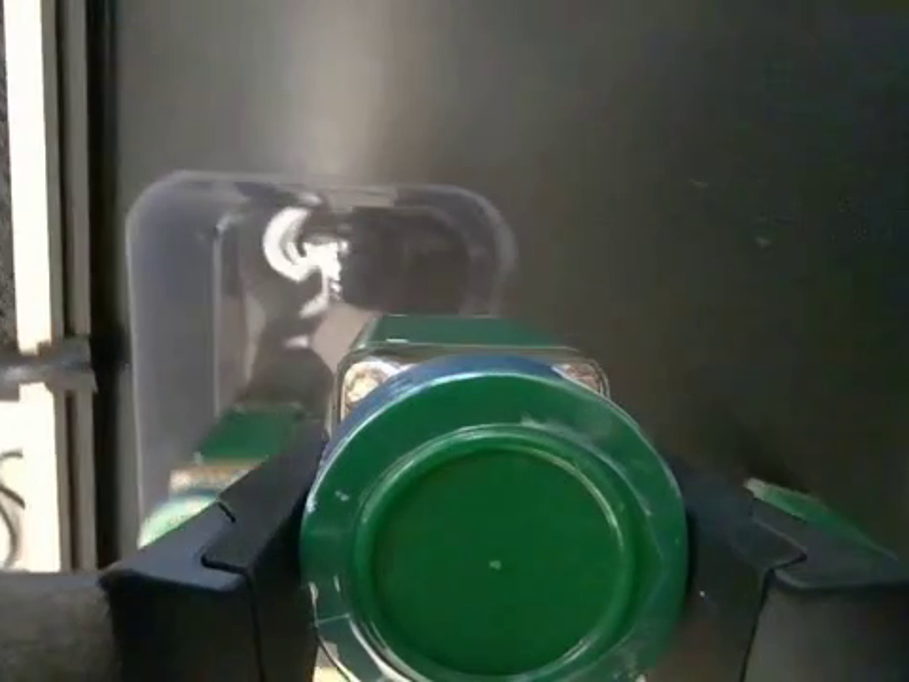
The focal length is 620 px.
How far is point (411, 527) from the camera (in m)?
0.065
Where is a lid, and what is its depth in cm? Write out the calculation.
Pixel: (493, 529)
Endpoints: (305, 519), (682, 519)
Span in the image = 682 − 305 = 377 px
Physical span ≈ 4.2 cm
Distance from the camera = focal length × physical span ÷ span in the image = 620 × 4.2 ÷ 377 = 6.9 cm
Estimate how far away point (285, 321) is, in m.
0.306
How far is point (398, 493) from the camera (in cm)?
6.3
